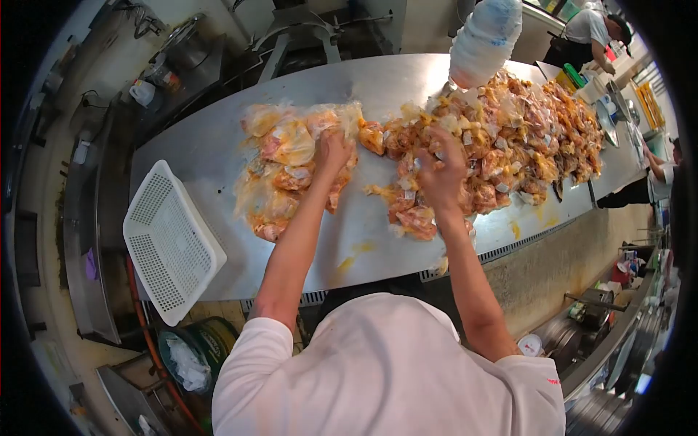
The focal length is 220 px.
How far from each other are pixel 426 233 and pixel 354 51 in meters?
1.608

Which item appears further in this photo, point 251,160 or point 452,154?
point 251,160

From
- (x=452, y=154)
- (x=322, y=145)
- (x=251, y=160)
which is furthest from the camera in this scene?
(x=251, y=160)

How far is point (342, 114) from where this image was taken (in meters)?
0.587

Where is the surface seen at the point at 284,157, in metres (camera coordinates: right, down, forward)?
(-0.162, -0.152, 0.537)

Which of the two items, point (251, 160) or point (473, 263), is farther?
point (251, 160)

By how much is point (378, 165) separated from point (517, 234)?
0.486 m

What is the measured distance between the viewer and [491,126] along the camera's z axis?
437 mm

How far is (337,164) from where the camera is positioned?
0.461 metres

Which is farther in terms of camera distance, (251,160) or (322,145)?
(251,160)

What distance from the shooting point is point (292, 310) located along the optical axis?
0.328m

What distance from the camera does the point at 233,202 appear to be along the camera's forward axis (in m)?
0.591

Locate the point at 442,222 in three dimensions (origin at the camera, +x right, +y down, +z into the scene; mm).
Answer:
(154, 8, 347)

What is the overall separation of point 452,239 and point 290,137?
0.469 meters

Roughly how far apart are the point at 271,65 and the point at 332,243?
5.003 feet

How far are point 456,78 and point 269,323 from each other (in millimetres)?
736

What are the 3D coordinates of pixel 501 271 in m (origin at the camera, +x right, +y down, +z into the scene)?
(1.086, 0.383, 1.279)

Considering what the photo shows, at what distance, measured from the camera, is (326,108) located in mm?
583

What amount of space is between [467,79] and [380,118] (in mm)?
291

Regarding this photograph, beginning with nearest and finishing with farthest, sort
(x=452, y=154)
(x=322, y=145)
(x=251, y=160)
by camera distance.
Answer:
(x=452, y=154), (x=322, y=145), (x=251, y=160)

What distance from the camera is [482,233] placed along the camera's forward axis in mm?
543

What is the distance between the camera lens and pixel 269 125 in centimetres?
57.2

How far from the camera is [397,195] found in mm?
530
